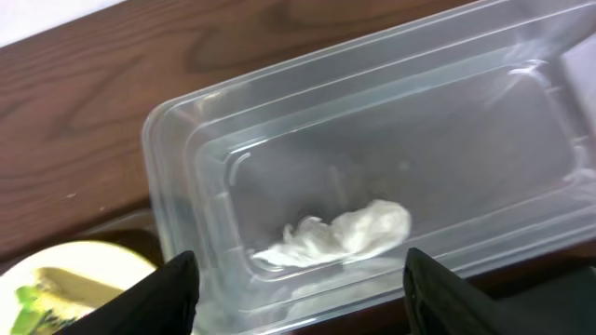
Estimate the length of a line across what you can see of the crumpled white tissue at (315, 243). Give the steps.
Real size ≈ 12.5 cm
Edges: (253, 259), (411, 220)
Size in the image = √((411 - 253)² + (259 - 220)²) = 163 px
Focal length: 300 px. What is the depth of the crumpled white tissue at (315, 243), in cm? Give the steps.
Distance from the camera = focal length × real size / size in the image = 300 × 12.5 / 163 = 23.0 cm
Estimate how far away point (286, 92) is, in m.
0.235
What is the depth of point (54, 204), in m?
0.269
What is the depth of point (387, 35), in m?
0.225
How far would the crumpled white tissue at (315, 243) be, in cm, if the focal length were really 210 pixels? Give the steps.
Distance from the camera = focal length × real size / size in the image = 210 × 12.5 / 163 = 16.1 cm
